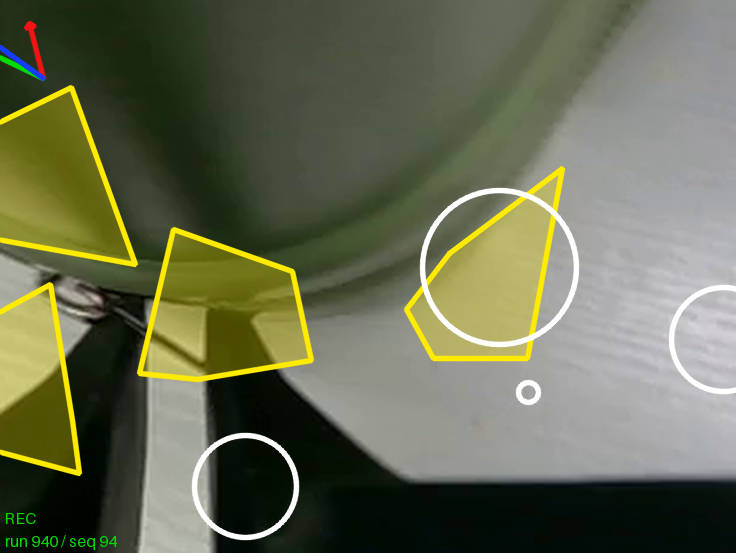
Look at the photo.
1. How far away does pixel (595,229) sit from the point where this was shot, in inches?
9.1 inches, roughly.
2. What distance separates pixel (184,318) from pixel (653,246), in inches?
Roughly 4.4 inches in a straight line.
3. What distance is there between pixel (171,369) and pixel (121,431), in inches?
That's roughly 5.5 inches.
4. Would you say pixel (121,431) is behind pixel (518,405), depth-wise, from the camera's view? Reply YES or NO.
NO
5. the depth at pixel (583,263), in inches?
Looks like 9.0 inches.
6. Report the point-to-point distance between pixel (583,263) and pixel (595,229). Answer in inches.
It's about 0.3 inches.
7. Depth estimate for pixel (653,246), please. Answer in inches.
Around 9.0 inches.
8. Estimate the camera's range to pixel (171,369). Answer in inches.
Approximately 9.3 inches.
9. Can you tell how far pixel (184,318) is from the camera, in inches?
The camera is 9.3 inches from pixel (184,318).
